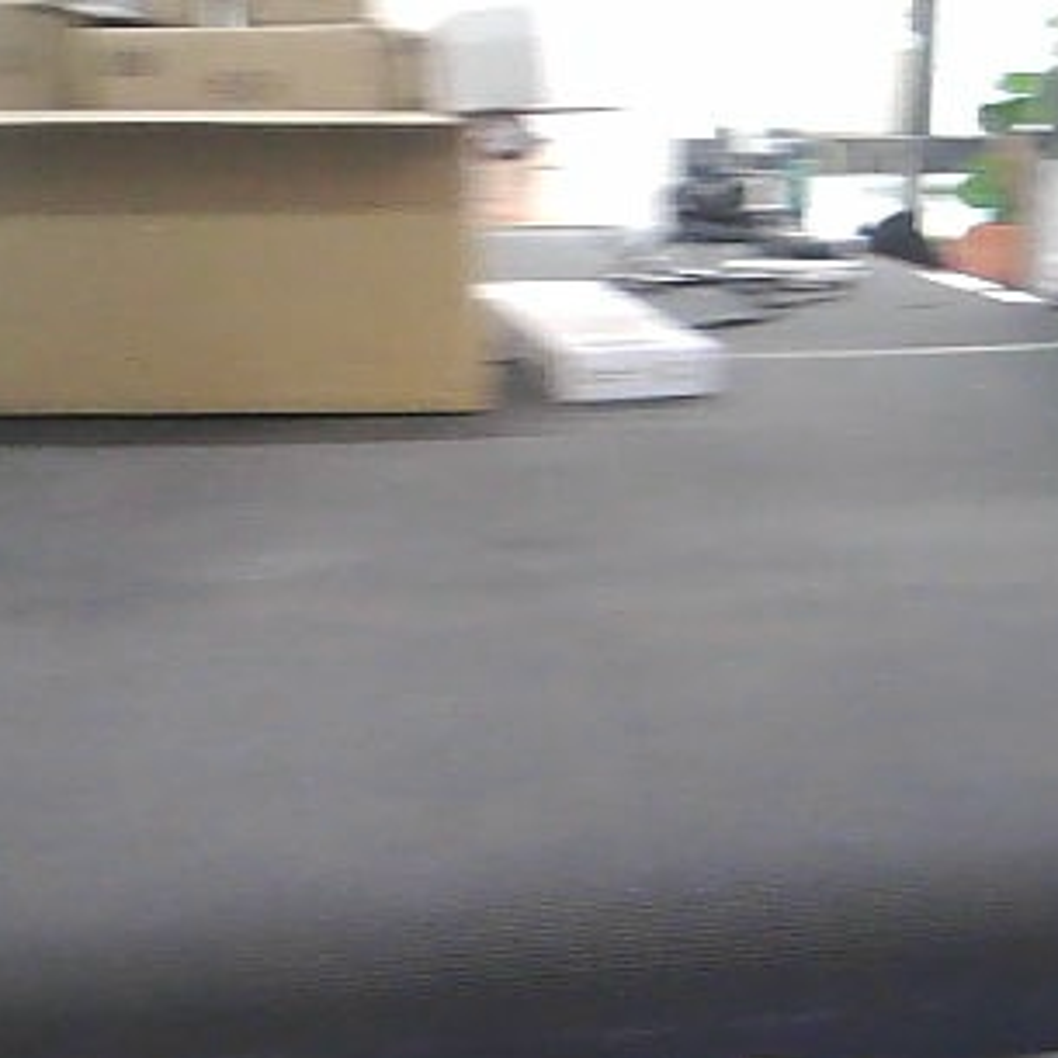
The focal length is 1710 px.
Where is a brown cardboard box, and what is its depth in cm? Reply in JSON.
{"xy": [133, 261], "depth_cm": 142.7}
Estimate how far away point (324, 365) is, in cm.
148.2
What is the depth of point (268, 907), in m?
0.593
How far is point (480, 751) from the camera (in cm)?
73.1
